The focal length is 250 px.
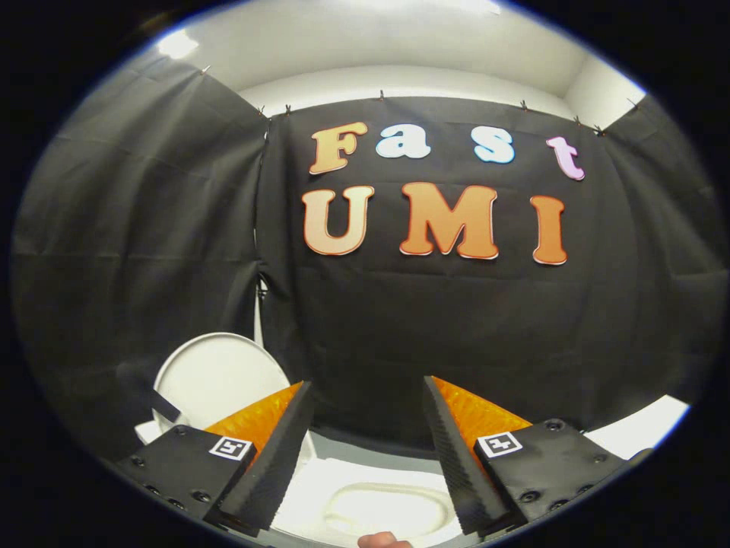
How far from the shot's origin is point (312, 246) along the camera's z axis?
1.19 meters

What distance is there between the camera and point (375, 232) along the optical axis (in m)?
1.06

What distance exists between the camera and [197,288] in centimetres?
88.8

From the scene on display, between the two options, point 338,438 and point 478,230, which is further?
point 338,438

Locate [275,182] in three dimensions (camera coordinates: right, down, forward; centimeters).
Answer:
(-51.1, -60.5, 127.8)

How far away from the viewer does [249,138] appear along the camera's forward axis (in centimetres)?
116.0

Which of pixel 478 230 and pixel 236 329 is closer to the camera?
pixel 478 230

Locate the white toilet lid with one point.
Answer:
(214,376)

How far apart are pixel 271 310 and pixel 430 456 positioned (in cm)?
130.9

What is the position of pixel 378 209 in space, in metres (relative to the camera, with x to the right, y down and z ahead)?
(0.058, -0.324, 1.062)

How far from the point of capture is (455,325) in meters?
0.94

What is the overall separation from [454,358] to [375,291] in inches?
18.65

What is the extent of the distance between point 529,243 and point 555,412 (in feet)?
3.12

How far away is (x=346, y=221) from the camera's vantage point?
3.665 feet

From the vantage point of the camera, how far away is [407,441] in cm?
102.8

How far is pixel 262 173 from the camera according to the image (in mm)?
1278

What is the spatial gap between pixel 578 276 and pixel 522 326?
368 mm

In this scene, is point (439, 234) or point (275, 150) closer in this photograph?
point (439, 234)
